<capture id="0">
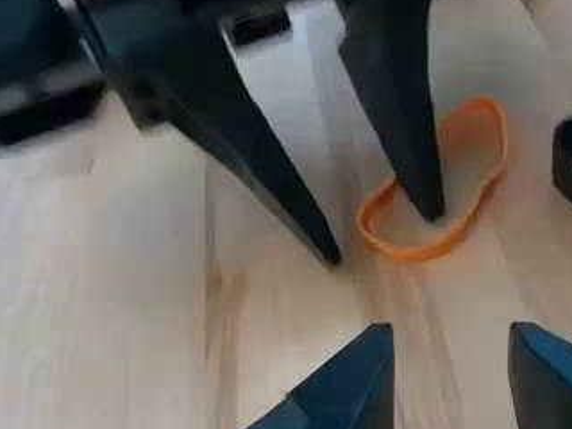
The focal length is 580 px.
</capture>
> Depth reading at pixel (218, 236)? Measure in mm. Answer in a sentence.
The camera is separated from pixel (218, 236) by 206 millimetres.
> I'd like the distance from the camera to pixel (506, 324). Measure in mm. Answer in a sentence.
In this image, the depth of pixel (506, 324) is roughly 152 millimetres.
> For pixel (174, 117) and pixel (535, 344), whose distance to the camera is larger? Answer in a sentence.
Checking pixel (174, 117) against pixel (535, 344), the farther from the camera turns out to be pixel (174, 117).
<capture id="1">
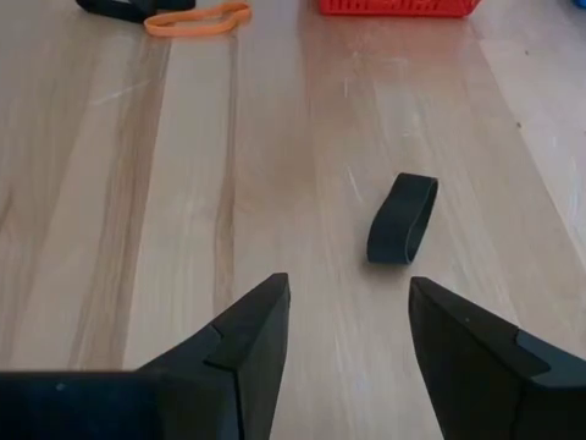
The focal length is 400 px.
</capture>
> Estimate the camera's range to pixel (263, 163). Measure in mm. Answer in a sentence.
Pixel (263, 163) lies at roughly 235 millimetres from the camera.
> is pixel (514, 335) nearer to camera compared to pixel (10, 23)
yes
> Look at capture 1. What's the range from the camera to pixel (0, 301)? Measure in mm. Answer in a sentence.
Seen from the camera, pixel (0, 301) lies at a depth of 188 millimetres.
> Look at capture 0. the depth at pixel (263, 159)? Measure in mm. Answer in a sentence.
The z-distance from the camera to pixel (263, 159) is 167 millimetres.
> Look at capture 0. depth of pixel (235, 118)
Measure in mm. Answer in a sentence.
The range from the camera to pixel (235, 118) is 165 millimetres.
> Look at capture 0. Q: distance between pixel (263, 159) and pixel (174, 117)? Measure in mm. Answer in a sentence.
The distance of pixel (263, 159) from pixel (174, 117) is about 38 millimetres.
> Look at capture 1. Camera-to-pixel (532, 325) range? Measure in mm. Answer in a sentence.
The distance between the lens and pixel (532, 325) is 187 millimetres.
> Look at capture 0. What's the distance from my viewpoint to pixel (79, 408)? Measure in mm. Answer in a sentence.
From where the picture was taken, pixel (79, 408) is about 178 millimetres away.
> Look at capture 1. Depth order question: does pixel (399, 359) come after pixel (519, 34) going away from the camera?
no
